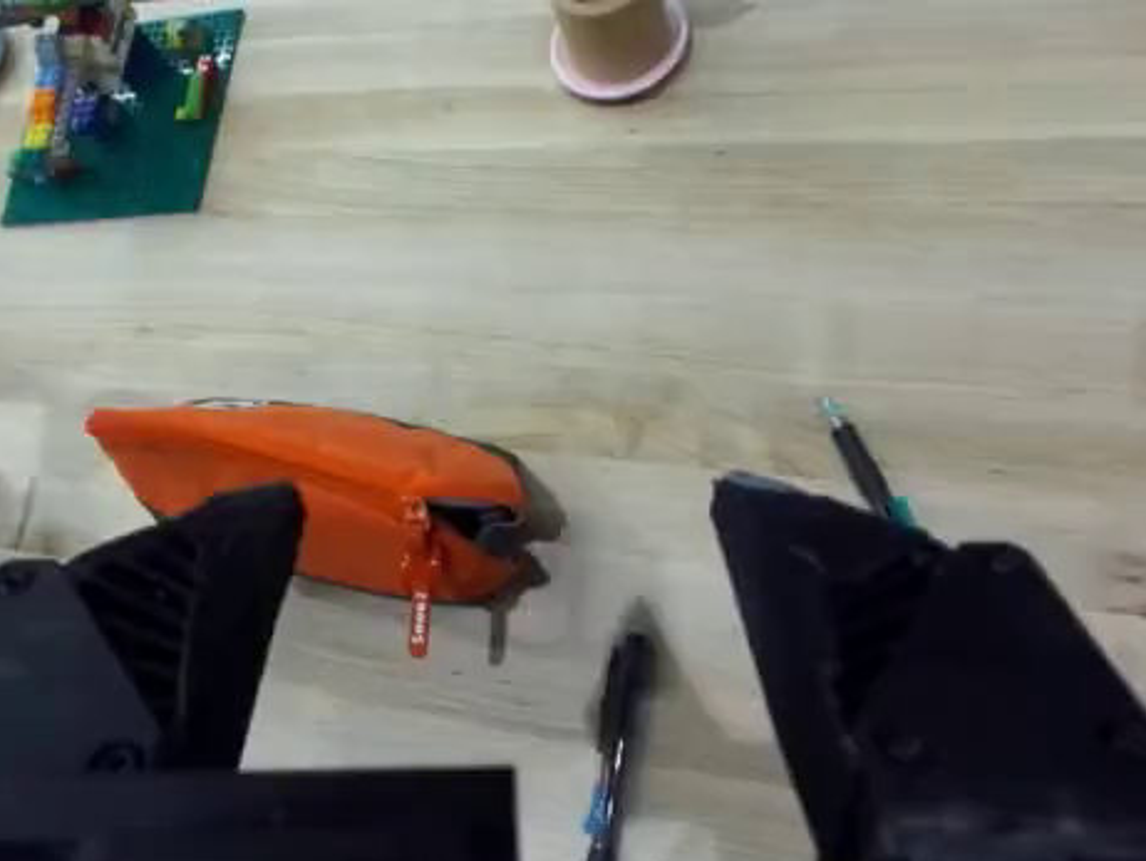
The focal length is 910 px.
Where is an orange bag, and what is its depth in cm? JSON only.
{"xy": [410, 492], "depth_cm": 37.9}
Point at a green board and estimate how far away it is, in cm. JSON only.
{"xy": [140, 174], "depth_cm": 60.8}
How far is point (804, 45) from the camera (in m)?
0.497
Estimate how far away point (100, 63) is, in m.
0.581
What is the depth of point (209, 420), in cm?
41.6
